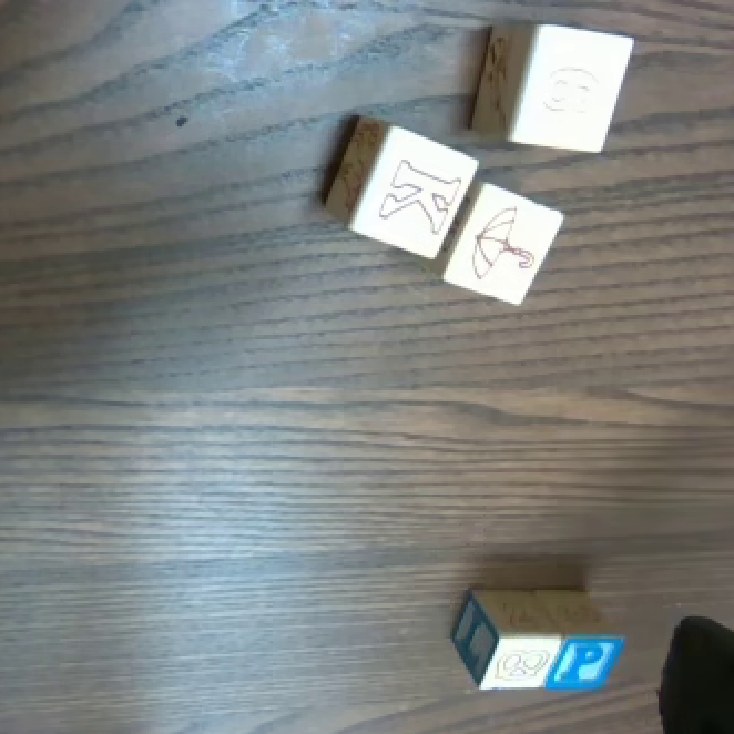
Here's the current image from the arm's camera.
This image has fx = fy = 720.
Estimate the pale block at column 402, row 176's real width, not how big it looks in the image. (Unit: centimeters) 3.6cm
